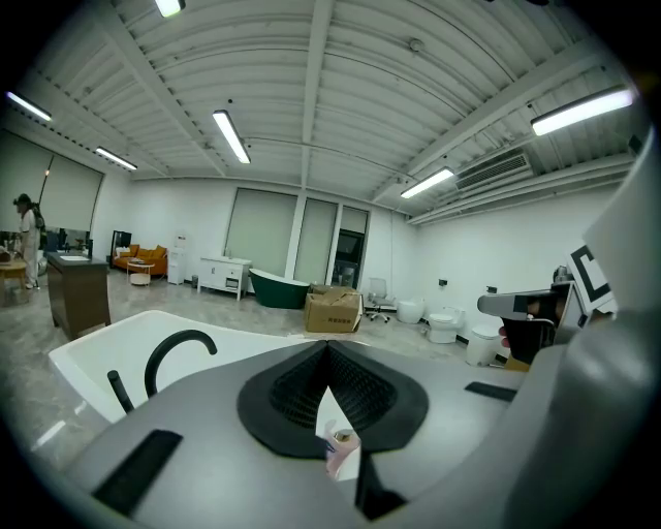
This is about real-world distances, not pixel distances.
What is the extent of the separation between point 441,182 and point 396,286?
2723 millimetres

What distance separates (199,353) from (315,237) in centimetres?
335.9

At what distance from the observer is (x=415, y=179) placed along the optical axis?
2178mm

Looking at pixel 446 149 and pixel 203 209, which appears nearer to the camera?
pixel 446 149

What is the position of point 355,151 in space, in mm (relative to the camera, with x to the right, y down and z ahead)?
(509, -1905, 2179)

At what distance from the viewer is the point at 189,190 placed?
3.07m

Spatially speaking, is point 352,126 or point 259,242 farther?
point 259,242

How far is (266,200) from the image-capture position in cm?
353.8

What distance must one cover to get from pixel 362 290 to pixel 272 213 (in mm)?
2951

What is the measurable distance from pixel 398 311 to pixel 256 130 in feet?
14.65

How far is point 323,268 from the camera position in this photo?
150.78 inches

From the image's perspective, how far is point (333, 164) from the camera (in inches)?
105.00

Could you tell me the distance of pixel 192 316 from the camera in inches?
69.59

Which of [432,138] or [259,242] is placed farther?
[259,242]

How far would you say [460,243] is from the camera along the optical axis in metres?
2.63

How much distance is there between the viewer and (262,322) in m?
2.19

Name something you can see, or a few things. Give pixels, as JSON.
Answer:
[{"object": "bottle", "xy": [341, 449]}]

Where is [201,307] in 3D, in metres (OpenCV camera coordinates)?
(-2.042, 0.666, 2.156)
